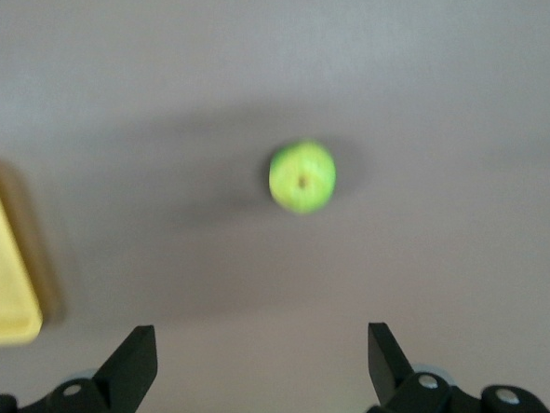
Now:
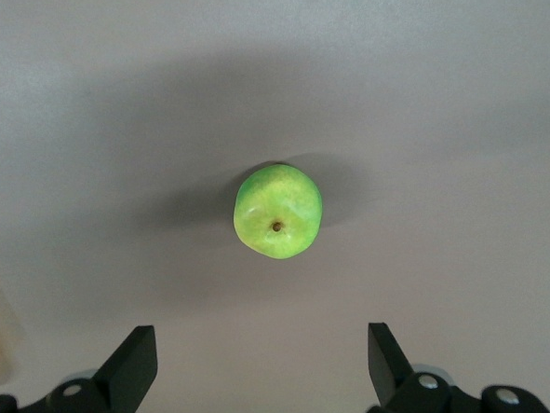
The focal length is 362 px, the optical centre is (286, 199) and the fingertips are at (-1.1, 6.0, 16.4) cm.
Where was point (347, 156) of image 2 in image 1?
[356, 138]
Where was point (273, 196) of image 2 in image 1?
[301, 159]
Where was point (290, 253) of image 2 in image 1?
[311, 206]
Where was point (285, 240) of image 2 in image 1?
[308, 194]
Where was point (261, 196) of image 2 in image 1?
[292, 158]
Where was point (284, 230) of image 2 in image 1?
[307, 187]
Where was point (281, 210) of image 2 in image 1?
[307, 170]
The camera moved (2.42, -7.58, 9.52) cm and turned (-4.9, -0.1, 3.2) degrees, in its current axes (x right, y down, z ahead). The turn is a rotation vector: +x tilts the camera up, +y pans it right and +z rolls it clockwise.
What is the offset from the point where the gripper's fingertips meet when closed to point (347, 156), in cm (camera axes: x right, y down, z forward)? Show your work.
Same point in image 1: (356, 138)
Lens distortion: small
With the camera's turn undone = (356, 138) rotated by (4.9, 0.1, -3.2) degrees = (354, 102)
Parallax in y = 102 - 156 = -54 px
Pixels from centre = 102 - 199 = -97 px
Depth = (focal length × move down - pixels from centre × move ahead) / parallax = (362 × (-7.58) - (-97) × 9.52) / (-54) = (-2743.96 - (-923.44)) / (-54) = -1820.52 / (-54) = 33.7 cm
Right of the camera = (x - centre x) × depth / focal length = (347 - 286) × 33.7 / 362 = 5.7 cm
Down from the camera = (y - centre y) × depth / focal length = (156 - 199) × 33.7 / 362 = -4.0 cm
From the fingertips = (right, down, depth) - fingertips = (5.7, -4.0, 33.7) - (-1.1, 6.0, 16.4) = (6.8, -10.0, 17.3) cm
Would the fingertips close on that exact spot? no
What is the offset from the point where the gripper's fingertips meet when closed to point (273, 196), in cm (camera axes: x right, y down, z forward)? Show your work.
Same point in image 1: (301, 159)
Lens distortion: small
With the camera's turn undone = (301, 159) rotated by (4.9, 0.1, -3.2) degrees = (299, 126)
Parallax in y = 126 - 196 = -70 px
Pixels from centre = 126 - 199 = -73 px
Depth = (focal length × move down - pixels from centre × move ahead) / parallax = (362 × (-7.58) - (-73) × 9.52) / (-70) = (-2743.96 - (-694.96)) / (-70) = -2049 / (-70) = 29.3 cm
Right of the camera = (x - centre x) × depth / focal length = (273 - 286) × 29.3 / 362 = -1.1 cm
Down from the camera = (y - centre y) × depth / focal length = (196 - 199) × 29.3 / 362 = -0.2 cm
From the fingertips = (right, down, depth) - fingertips = (-1.1, -0.2, 29.3) - (-1.1, 6.0, 16.4) = (0.0, -6.2, 12.9) cm
Would the fingertips close on that exact spot? no
